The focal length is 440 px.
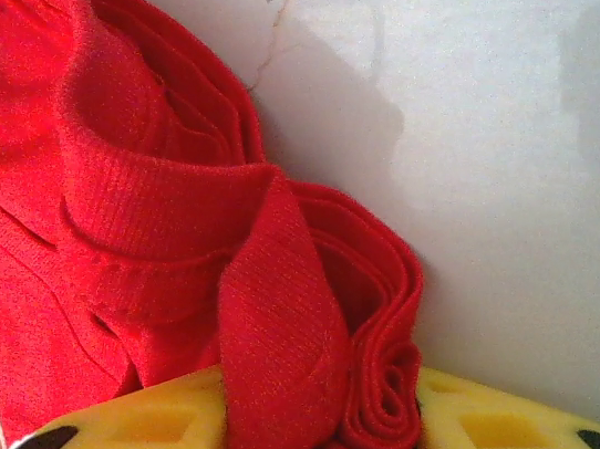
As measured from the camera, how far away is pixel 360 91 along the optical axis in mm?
79

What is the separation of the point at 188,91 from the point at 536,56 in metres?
0.060

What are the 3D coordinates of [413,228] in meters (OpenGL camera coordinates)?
(0.021, -0.001, -0.079)

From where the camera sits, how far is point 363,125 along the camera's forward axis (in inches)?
3.15

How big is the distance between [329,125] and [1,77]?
0.083m

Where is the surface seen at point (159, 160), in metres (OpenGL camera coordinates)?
(-0.021, 0.009, -0.065)

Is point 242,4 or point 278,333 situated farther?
point 242,4

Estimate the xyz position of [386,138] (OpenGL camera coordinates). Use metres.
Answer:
(0.016, 0.015, -0.078)

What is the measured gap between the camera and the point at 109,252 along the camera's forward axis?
6.9 centimetres

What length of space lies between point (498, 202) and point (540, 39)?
2.5 centimetres

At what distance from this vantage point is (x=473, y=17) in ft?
0.212

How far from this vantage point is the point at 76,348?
0.419 feet

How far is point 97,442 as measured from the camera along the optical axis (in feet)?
0.201

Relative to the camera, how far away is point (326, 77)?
0.270ft

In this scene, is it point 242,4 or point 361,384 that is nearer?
point 361,384

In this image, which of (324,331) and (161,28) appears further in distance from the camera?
(161,28)

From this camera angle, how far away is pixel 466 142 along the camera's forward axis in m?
0.070

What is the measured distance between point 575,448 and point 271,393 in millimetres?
43

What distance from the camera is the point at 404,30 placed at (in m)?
0.071

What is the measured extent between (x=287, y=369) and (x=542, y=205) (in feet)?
0.151

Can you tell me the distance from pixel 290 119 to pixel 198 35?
31 mm
